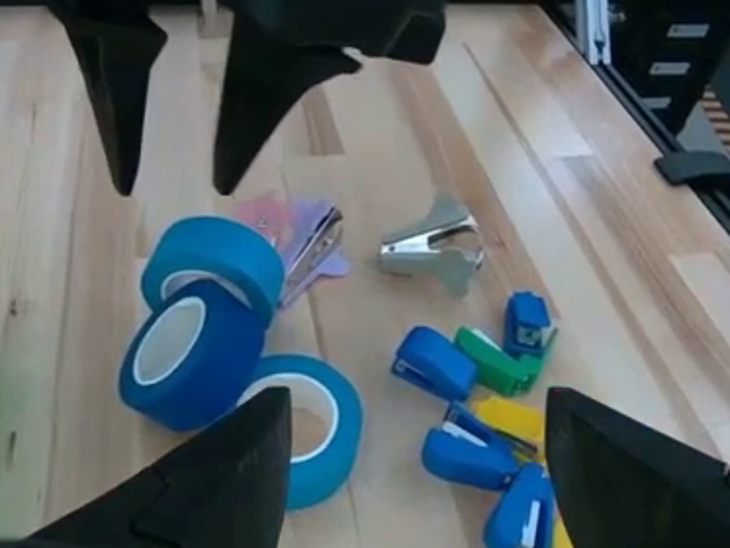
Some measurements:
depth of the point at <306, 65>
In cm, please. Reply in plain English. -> The z-distance from the camera to the point at <306, 65> is 24.6 centimetres.
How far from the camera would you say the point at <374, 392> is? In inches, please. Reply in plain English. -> The camera sees the point at <374, 392> at a depth of 11.8 inches.
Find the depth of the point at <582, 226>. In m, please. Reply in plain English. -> Looking through the camera, the point at <582, 226> is about 0.397 metres away.
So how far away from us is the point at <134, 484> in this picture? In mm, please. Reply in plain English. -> Measured from the camera, the point at <134, 484> is 69 millimetres away.
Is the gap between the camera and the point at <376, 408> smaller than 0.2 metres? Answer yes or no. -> No
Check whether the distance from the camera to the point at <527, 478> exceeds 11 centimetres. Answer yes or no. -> Yes
